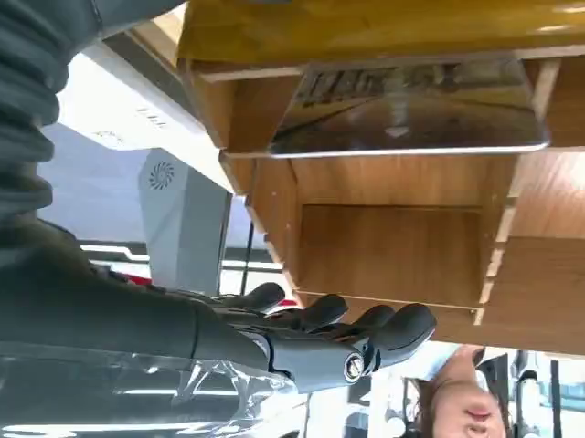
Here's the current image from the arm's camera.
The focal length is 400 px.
- Find the depth of the glossy card located at x=402, y=105.
A. 22.0 centimetres B. 13.9 centimetres C. 8.7 centimetres
- C. 8.7 centimetres
- The box located at x=402, y=241 is how far from the glossy card located at x=402, y=105?
A. 13.0 centimetres B. 28.1 centimetres C. 6.0 centimetres
- A. 13.0 centimetres
- Check whether the surface at x=518, y=37 lies at a greater depth than the box located at x=402, y=241.
A. No B. Yes
- A. No
